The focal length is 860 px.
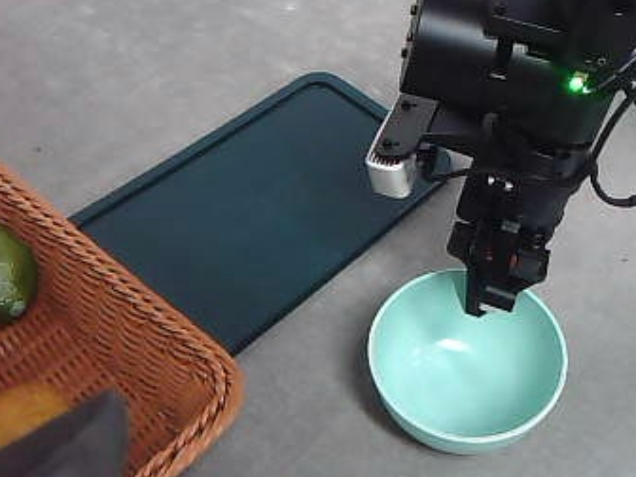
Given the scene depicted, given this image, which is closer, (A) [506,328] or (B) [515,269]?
(B) [515,269]

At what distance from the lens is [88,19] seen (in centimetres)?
79.5

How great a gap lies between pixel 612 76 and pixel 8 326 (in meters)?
0.401

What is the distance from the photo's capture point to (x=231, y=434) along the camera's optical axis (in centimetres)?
54.1

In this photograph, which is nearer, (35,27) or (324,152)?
(324,152)

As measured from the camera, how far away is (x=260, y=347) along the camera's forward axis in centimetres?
57.9

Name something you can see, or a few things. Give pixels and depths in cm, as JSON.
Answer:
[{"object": "bowl", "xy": [468, 362], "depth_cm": 55.8}, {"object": "plate", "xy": [264, 205], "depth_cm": 65.4}, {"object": "wicker basket", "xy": [150, 337], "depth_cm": 52.5}]

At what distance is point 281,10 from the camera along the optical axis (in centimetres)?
80.9

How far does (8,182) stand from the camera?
584 millimetres

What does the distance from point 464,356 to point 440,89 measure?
210 mm

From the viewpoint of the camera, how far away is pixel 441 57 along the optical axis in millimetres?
403

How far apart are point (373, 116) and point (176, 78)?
17.0cm

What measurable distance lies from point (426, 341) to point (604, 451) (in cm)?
13.2

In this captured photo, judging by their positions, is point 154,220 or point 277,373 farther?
point 154,220

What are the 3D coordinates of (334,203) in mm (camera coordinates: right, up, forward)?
(12, 27, 656)

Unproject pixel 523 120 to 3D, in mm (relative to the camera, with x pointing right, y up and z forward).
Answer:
(102, 59, 417)

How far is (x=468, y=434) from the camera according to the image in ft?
1.724

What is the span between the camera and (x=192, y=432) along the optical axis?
0.475 meters
